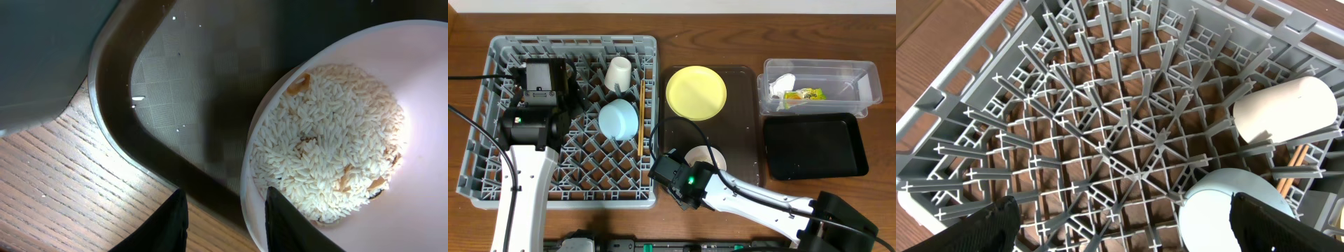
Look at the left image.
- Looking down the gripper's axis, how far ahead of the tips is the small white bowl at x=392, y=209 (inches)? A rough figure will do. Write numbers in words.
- one inch
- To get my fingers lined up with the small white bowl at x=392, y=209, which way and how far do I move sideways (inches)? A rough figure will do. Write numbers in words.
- four inches right
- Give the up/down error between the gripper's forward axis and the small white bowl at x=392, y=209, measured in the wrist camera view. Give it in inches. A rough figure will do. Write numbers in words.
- one inch down
